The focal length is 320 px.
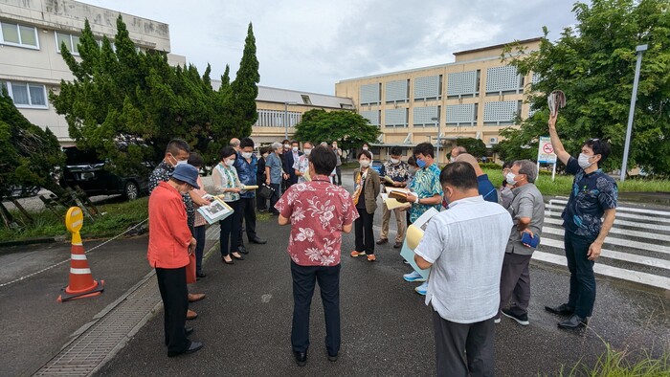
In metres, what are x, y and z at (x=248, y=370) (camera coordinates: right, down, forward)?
(-0.76, 1.61, 2.79)

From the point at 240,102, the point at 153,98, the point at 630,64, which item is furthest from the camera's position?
the point at 630,64

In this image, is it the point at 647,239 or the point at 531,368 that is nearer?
the point at 531,368

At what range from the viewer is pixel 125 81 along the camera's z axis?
686 cm

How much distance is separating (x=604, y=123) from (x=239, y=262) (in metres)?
15.6

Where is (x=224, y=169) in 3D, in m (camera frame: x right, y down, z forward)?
(-1.77, -0.30, 5.05)

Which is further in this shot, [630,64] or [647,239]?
[630,64]

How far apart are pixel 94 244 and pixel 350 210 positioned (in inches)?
256

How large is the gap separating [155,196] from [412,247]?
2.23 m

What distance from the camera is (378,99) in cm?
4809

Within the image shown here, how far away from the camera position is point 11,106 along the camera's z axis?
6750 mm

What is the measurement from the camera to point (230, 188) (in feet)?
16.5

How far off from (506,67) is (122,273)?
40.8 m

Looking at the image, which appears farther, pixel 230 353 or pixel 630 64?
pixel 630 64

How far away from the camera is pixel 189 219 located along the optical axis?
3.65m

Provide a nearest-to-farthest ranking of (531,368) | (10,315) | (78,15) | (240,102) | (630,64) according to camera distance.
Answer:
(531,368), (10,315), (240,102), (630,64), (78,15)

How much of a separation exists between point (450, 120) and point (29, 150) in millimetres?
41868

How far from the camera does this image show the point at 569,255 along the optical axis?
3424 millimetres

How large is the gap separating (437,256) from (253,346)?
2189 mm

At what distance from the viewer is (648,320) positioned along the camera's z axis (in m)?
3.61

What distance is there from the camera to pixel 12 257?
235 inches

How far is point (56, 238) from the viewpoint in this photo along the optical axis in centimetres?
690

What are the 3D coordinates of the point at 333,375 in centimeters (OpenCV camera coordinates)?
(-1, 161, 272)
